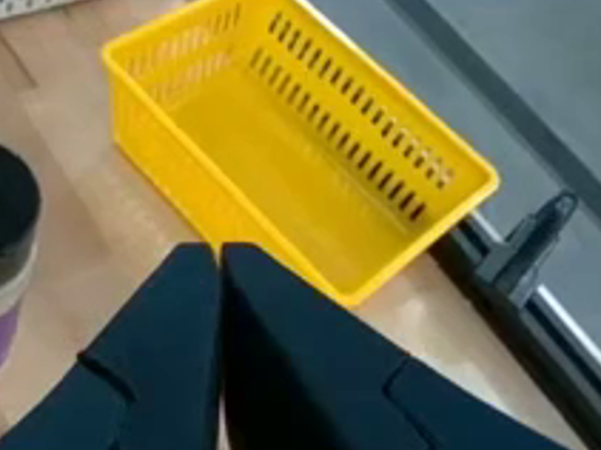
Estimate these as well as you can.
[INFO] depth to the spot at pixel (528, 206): 168.2 cm
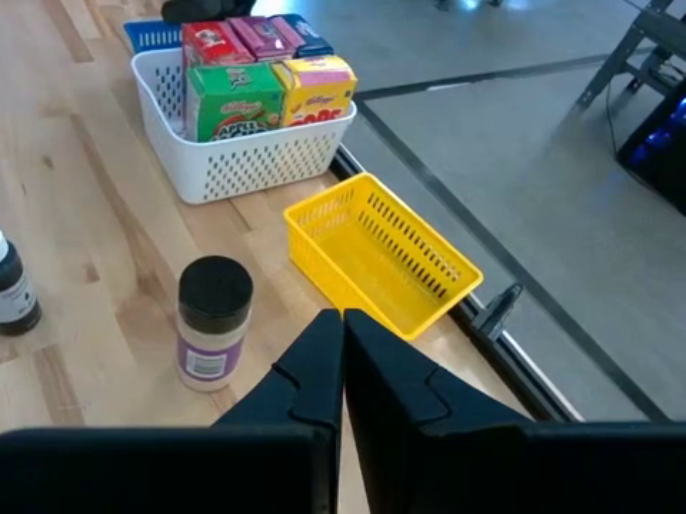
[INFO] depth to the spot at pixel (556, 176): 223.2 cm
